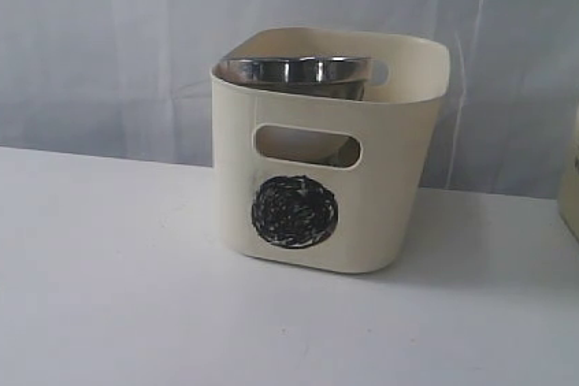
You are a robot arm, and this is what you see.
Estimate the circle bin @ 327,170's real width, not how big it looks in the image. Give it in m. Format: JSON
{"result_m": 0.181}
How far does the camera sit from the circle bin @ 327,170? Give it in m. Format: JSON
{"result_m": 0.550}
